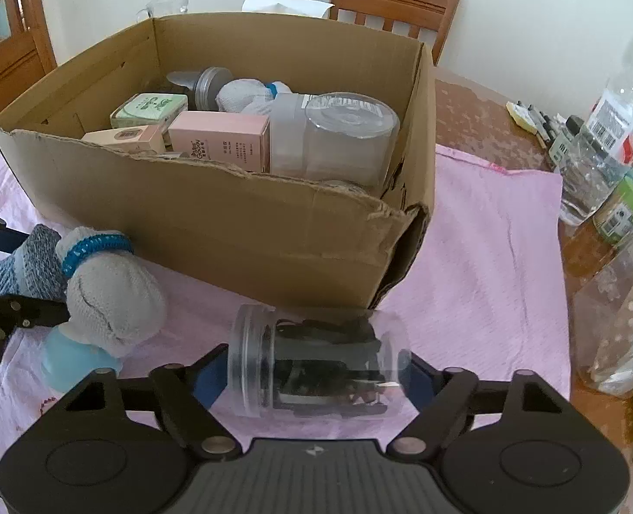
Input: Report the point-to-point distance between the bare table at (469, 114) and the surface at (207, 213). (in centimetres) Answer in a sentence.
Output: The direct distance between the bare table at (469, 114) and the surface at (207, 213) works out to 40.1 cm.
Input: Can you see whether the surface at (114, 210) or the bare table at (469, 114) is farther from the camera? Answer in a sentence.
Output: For the surface at (114, 210) versus the bare table at (469, 114), the deeper object is the bare table at (469, 114).
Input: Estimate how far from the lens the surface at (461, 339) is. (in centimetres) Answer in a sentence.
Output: The surface at (461, 339) has a depth from the camera of 18.5 cm.
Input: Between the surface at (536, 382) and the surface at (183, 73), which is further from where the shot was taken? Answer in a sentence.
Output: Of the surface at (183, 73) and the surface at (536, 382), the more remote from the camera is the surface at (183, 73).
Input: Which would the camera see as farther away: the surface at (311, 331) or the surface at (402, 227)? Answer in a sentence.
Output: Of the surface at (311, 331) and the surface at (402, 227), the one sitting further away is the surface at (311, 331).
